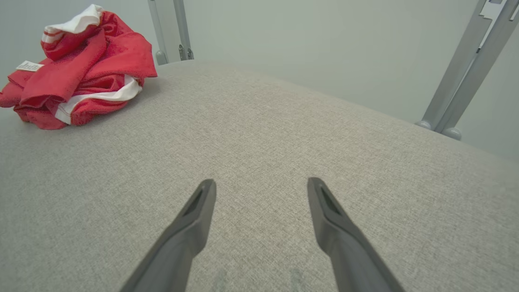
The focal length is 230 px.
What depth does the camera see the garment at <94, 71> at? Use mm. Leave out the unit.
295
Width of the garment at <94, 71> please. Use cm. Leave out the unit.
12.7
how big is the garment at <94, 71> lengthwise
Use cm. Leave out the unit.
19.6
